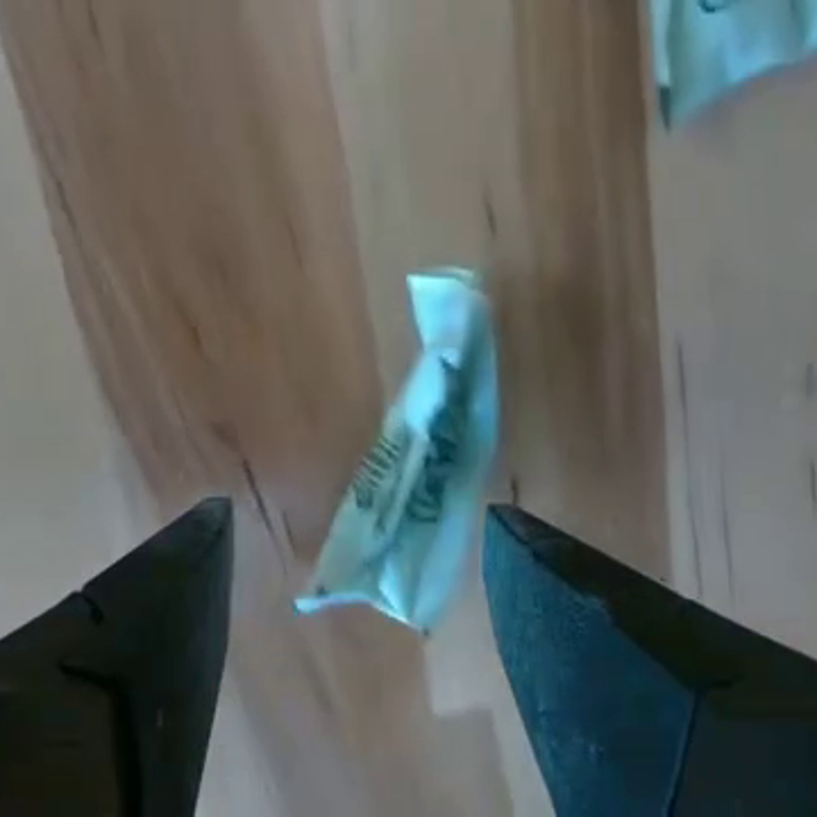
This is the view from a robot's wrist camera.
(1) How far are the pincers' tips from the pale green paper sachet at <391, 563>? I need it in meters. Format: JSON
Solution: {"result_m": 0.006}
